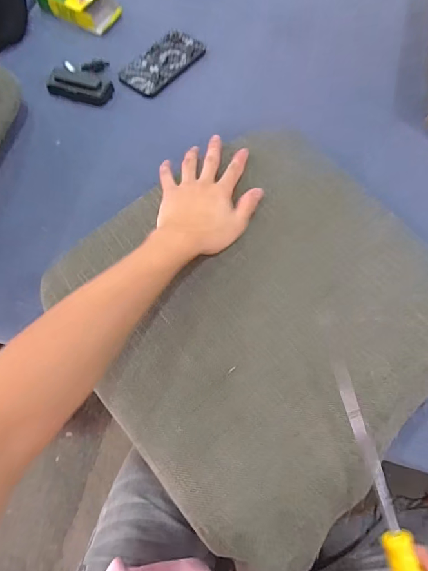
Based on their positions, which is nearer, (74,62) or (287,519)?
(287,519)

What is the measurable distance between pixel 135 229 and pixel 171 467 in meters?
0.28

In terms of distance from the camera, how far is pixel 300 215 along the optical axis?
19.71 inches

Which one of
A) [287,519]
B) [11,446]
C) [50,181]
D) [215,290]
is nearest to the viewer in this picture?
[11,446]

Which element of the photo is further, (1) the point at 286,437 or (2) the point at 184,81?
(2) the point at 184,81

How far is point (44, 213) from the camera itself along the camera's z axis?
56.4cm

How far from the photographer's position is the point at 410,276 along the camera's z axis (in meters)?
0.48

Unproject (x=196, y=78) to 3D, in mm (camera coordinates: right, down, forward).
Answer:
(-31, -363, 676)

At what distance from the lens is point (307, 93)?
2.249 ft

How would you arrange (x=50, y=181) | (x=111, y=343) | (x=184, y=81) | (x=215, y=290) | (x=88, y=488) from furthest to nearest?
(x=88, y=488) > (x=184, y=81) > (x=50, y=181) > (x=215, y=290) > (x=111, y=343)

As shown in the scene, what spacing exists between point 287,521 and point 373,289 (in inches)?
10.80

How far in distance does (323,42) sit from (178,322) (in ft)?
2.05

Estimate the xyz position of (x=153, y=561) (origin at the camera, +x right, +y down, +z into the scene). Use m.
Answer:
(-0.074, 0.336, 0.468)

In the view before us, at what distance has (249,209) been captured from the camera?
48.2 centimetres

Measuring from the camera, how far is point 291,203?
507 mm

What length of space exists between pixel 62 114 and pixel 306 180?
0.41 m

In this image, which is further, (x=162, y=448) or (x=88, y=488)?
(x=88, y=488)

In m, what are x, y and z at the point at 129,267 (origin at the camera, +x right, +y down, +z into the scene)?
(-0.081, -0.018, 0.372)

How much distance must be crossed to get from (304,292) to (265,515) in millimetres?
240

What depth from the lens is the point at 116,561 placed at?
435 mm

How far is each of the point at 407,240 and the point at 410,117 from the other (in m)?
0.31

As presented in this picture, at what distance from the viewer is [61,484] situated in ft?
3.49

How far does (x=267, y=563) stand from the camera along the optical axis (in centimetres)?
36.9
